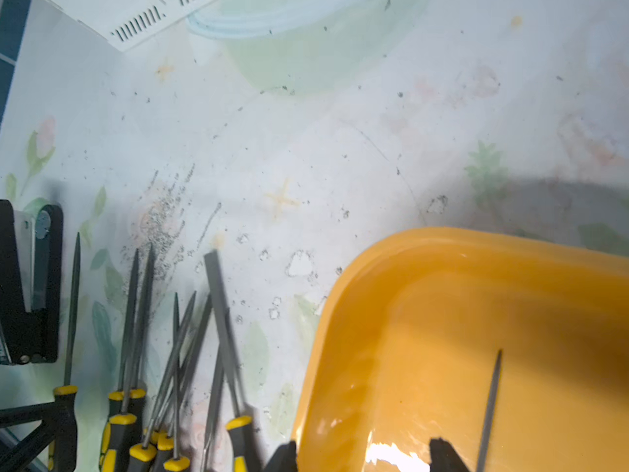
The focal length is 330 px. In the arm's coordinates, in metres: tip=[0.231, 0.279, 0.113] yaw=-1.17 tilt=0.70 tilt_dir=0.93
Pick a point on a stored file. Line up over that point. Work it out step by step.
Stored file: at (491, 410)
Spot straight below the gripper: (427, 386)
Error right in the picture ≈ 0.033 m
Error up in the picture ≈ -0.009 m
Picture right, in the arm's axes = (cos(yaw), sin(yaw)) = (cos(-1.17), sin(-1.17)) = (0.390, -0.921)
Picture up, in the arm's axes = (-sin(yaw), cos(yaw)) = (0.921, 0.390)
Move = error right × picture right + error up × picture up = 0.033 × (0.390, -0.921) + (-0.009) × (0.921, 0.390) = (0.005, -0.034) m
Goal = tip + move = (0.231, 0.279) + (0.005, -0.034) = (0.236, 0.245) m
Distance to move = √(0.005² + (-0.034)²) = 0.034 m
Lined up already (within 0.02 m)? 0.034 ≥ 0.02, so no
